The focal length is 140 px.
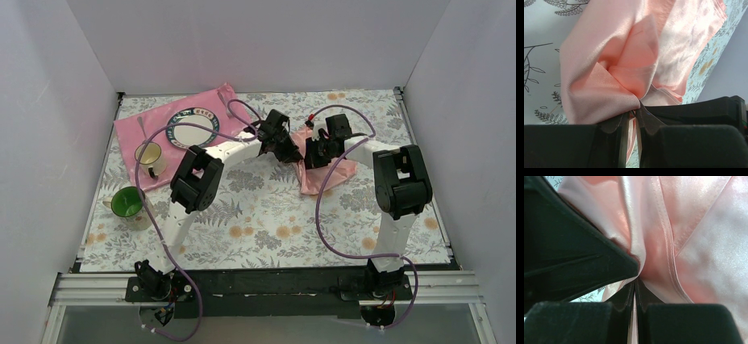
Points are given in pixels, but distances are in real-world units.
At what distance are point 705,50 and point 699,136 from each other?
1.063 feet

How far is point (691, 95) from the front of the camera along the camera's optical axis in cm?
42.5

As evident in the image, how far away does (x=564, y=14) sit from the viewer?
9.0cm

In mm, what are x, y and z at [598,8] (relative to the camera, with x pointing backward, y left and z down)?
(-95, 24, -54)

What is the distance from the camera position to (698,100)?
0.543 m

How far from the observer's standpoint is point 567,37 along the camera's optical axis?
0.314 ft

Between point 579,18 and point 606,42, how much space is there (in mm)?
25

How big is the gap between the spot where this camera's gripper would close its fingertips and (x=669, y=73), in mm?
105

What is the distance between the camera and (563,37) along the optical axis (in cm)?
9.6

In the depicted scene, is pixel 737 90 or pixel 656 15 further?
pixel 737 90

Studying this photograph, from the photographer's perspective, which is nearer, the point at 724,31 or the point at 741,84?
the point at 724,31

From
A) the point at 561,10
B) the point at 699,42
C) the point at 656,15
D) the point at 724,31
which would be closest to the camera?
the point at 561,10

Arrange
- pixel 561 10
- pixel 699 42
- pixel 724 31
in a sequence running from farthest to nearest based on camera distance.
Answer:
1. pixel 724 31
2. pixel 699 42
3. pixel 561 10

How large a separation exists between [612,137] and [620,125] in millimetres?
30

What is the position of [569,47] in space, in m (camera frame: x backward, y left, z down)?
(-0.094, 0.044, -0.026)

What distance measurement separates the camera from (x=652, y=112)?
149 mm

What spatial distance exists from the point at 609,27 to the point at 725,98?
115 millimetres

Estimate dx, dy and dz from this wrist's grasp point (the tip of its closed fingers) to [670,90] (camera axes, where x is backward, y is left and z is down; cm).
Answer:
(-10.6, -7.0, -0.9)

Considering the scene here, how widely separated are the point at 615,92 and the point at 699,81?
36.6 centimetres

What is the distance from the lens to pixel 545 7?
0.266ft

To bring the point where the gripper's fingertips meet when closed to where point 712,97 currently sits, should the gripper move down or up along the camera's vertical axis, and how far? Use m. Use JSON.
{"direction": "down", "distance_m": 0.027}

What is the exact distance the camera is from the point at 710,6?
0.216 metres

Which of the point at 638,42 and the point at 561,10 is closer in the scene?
the point at 561,10

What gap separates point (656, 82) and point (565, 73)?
0.140 metres

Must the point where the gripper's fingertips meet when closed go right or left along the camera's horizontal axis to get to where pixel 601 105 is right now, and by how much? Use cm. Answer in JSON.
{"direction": "left", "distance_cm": 2.1}

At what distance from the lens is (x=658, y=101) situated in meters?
0.239

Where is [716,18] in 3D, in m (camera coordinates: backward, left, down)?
(-0.253, -0.155, -0.124)
